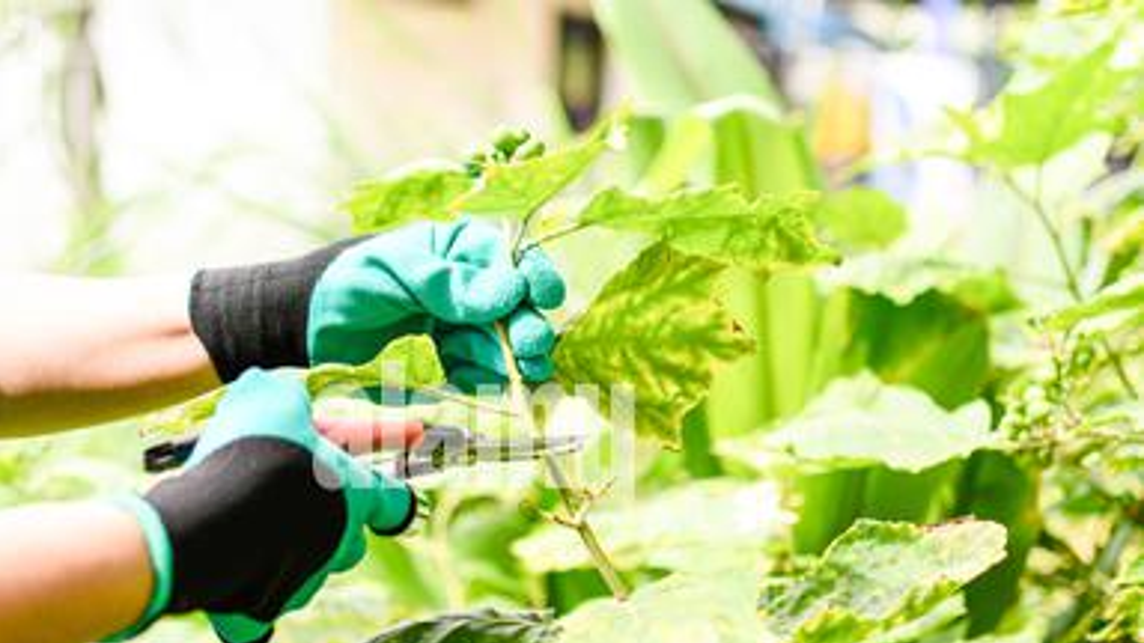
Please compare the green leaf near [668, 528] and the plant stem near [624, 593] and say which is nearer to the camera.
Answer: plant stem
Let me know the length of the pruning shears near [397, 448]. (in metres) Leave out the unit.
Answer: 0.20
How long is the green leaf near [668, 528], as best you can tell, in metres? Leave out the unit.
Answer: 0.14
